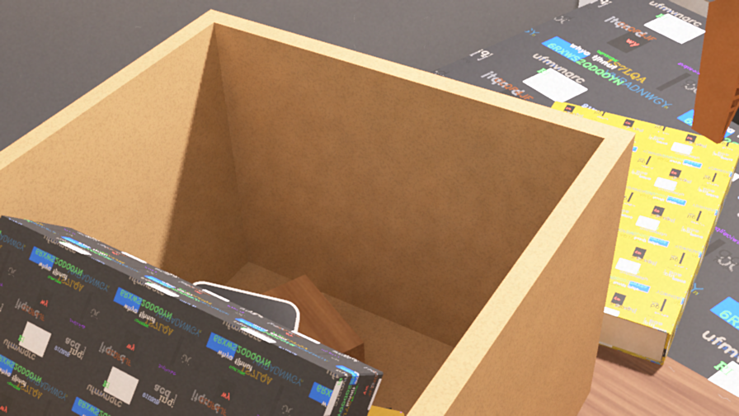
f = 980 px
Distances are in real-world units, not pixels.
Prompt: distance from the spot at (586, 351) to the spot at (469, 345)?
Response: approx. 22.3 centimeters

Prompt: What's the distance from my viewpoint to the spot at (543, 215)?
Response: approx. 59.7 centimeters

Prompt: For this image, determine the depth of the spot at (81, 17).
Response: approx. 85.0 centimeters

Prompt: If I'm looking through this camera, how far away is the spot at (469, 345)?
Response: approx. 42.6 centimeters

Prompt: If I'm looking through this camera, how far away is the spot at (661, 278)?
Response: approx. 72.2 centimeters

